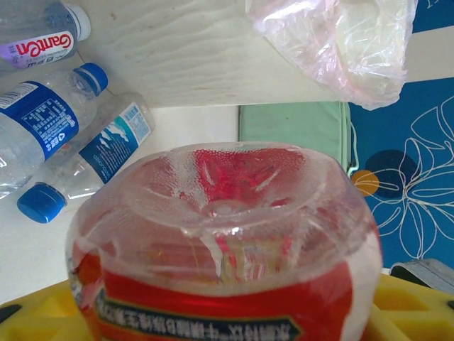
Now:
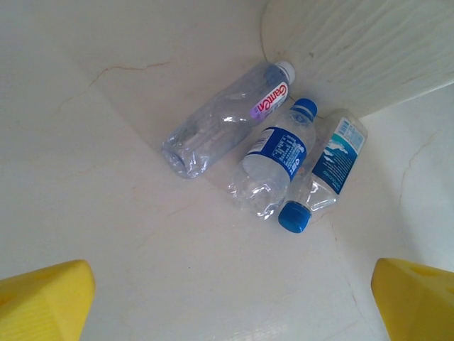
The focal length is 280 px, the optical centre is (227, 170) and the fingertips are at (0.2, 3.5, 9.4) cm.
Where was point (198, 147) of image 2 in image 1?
out of view
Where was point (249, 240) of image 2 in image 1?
out of view
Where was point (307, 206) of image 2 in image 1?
[63, 192]
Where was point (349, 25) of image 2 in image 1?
[158, 4]
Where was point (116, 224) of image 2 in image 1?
out of view
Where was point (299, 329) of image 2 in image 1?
out of view
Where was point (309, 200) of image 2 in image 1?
[68, 186]
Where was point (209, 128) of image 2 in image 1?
out of view
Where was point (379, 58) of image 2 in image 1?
[179, 55]
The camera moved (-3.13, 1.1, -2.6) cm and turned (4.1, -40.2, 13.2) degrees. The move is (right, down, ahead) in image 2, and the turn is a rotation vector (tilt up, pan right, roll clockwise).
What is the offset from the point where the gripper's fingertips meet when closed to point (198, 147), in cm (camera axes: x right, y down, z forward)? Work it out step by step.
Same point in image 1: out of view, so can't triangulate
Depth ≈ 26.3 cm
Right of the camera = (x - centre x) × depth / focal length = (198 - 227) × 26.3 / 280 = -2.7 cm
Down from the camera = (y - centre y) × depth / focal length = (147 - 170) × 26.3 / 280 = -2.2 cm
From the fingertips = (right, down, depth) - fingertips = (-2.7, -2.2, 26.3) - (0.2, 3.5, 9.4) = (-2.9, -5.7, 16.9) cm
If I closed now, would that point be between the fingertips? no
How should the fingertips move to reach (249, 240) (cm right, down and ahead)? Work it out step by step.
Same point in image 1: out of view, so can't triangulate
Depth ≈ 30.9 cm
Right of the camera = (x - centre x) × depth / focal length = (249 - 227) × 30.9 / 280 = 2.4 cm
Down from the camera = (y - centre y) × depth / focal length = (240 - 170) × 30.9 / 280 = 7.7 cm
From the fingertips = (right, down, depth) - fingertips = (2.4, 7.7, 30.9) - (0.2, 3.5, 9.4) = (2.2, 4.2, 21.5) cm
If I closed now, would that point be between the fingertips? no
